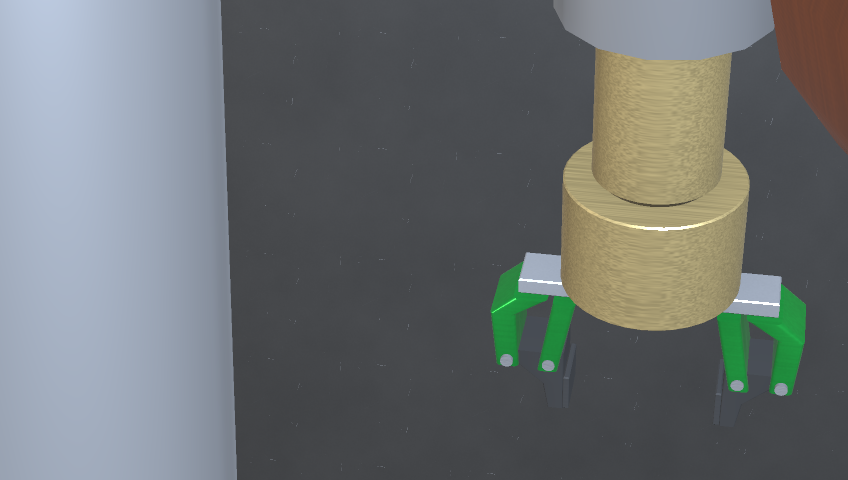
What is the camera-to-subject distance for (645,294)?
1.875 ft

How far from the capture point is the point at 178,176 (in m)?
0.30

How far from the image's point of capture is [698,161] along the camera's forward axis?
1.824 feet

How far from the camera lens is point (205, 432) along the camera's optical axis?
0.33 metres

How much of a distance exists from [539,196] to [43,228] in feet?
2.03

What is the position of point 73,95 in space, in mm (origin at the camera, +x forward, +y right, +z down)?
(285, -57, -24)

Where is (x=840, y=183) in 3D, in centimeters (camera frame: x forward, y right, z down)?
(87.7, 20.9, -2.8)

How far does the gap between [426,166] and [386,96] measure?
0.138 ft

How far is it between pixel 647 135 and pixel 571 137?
33.8 cm

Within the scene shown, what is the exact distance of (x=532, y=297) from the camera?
23.91 inches

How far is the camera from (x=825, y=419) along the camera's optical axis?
3.018ft

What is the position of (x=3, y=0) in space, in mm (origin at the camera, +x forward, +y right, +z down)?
(277, -67, -38)

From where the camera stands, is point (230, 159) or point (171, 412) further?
point (230, 159)

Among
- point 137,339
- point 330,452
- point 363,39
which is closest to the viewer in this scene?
point 137,339

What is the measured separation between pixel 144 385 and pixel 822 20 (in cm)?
13.3

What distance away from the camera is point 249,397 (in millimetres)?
955

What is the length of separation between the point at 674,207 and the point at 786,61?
27.5cm

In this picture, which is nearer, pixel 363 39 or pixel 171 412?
pixel 171 412

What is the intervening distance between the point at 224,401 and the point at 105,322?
40mm

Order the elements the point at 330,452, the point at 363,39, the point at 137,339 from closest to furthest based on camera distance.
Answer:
the point at 137,339 < the point at 363,39 < the point at 330,452

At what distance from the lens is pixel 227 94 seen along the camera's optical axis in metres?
0.90

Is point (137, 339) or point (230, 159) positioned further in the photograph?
point (230, 159)

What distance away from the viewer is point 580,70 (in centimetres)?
87.4
